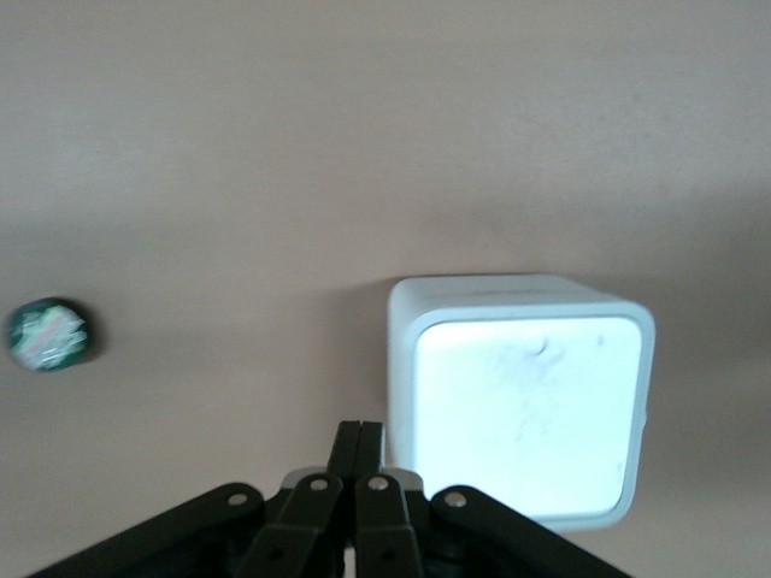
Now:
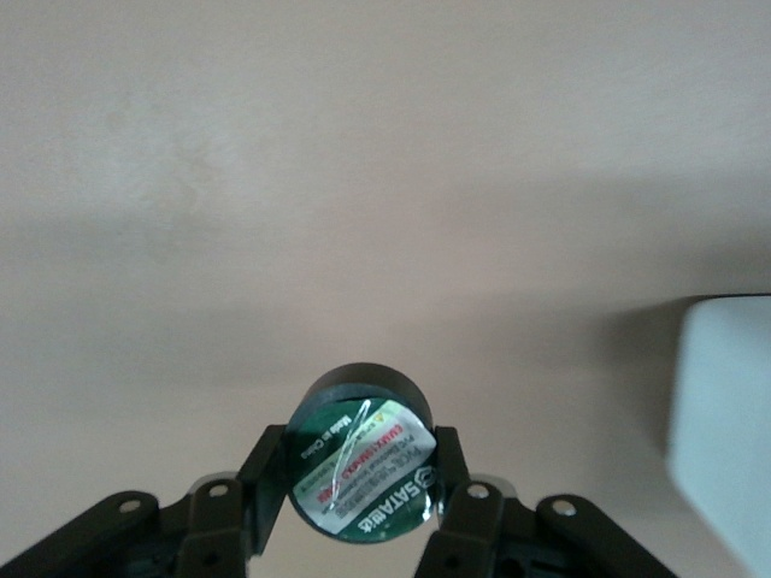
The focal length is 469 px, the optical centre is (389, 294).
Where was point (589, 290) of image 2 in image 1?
[307, 272]
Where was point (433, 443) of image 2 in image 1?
moved
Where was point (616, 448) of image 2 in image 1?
[347, 411]
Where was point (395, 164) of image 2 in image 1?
[122, 158]
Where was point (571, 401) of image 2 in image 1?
[303, 370]
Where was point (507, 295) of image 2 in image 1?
[236, 276]
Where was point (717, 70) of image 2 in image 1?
[391, 89]
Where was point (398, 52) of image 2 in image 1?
[114, 58]
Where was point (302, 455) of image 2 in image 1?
moved
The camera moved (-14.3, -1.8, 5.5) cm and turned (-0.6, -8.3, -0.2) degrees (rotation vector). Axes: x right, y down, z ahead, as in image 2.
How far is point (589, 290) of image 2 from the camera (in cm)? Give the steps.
Match in image 1: (307, 272)
Lens distortion: small
Corrected for the turn = (307, 272) rotated by (0.6, 8.3, 0.2) degrees = (376, 267)
Parallax in x = 376 − 589 = -213 px
Pixels from centre = 376 − 389 = -13 px
Depth = (focal length × move right − pixels from centre × move ahead) / parallax = (469 × (-14.3) − (-13) × 5.5) / (-213) = (-6706.7 − (-71.5)) / (-213) = -6635.2 / (-213) = 31.2 cm
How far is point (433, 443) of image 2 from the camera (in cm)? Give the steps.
Match in image 1: it moved, so can't triangulate
Estimated depth ≈ 14.0 cm
